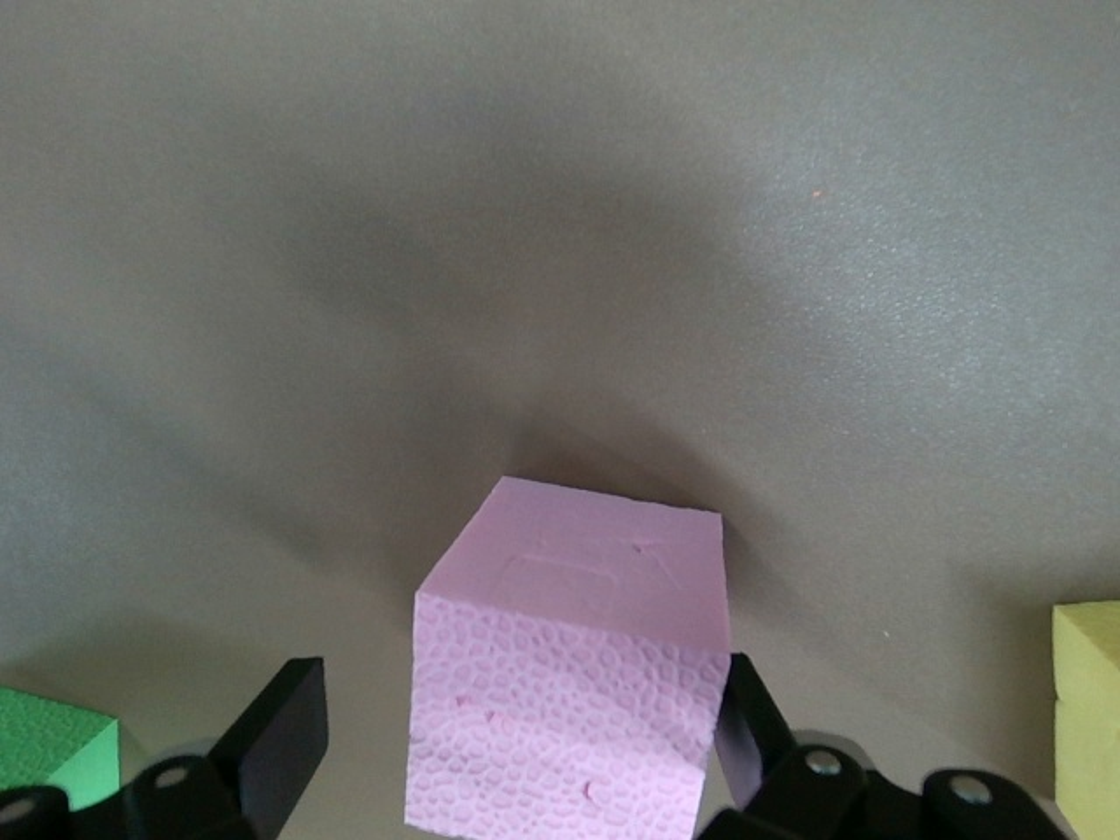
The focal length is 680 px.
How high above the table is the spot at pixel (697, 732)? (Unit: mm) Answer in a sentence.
It's 63 millimeters up.
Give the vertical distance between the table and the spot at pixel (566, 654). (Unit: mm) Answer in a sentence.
Its height is 63 millimeters.
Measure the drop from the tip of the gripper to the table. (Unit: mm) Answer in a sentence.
The drop is 31 millimeters.
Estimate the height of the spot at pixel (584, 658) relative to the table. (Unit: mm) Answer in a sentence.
It's 63 millimeters up.
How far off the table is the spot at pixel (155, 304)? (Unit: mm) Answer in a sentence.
It's 0 millimeters up.
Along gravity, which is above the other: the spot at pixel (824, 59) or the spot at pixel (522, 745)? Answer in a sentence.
The spot at pixel (522, 745) is higher.
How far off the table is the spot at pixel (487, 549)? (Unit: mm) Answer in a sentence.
Its height is 42 millimeters.
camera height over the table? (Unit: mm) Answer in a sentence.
It's 167 millimeters up.
